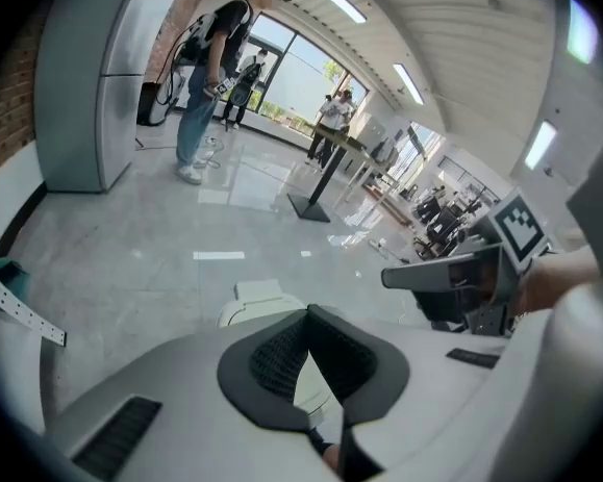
Operator: How far away does the spot at pixel 177,305 sit from the point where this was shot?
A. 0.52 metres
B. 0.31 metres
Robot: A
Operator: As seen in the photo, which lies farther from the camera: the spot at pixel 433,117 or the spot at pixel 160,210?
A. the spot at pixel 433,117
B. the spot at pixel 160,210
Robot: A
Operator: How far apart, point to point, are the spot at pixel 335,161 and the spot at pixel 160,210?
A. 1.36 metres
B. 0.64 metres
C. 2.90 metres
D. 0.30 metres
Robot: A
Operator: From the spot at pixel 310,243, how far is the spot at pixel 292,108?
A. 6.58 metres
B. 2.00 metres
C. 3.63 metres
Robot: C
Operator: Work out how far the spot at pixel 292,108 is from the camera's viewpoint.
A. 3.00 metres
B. 2.14 metres
C. 4.21 metres
Robot: A
Operator: What distance is the spot at pixel 348,100 from the camera at?
A. 2.15 metres
B. 4.69 metres
Robot: A
Operator: Does the spot at pixel 335,161 lie beyond 2 metres of the camera?
A. Yes
B. No
Robot: B
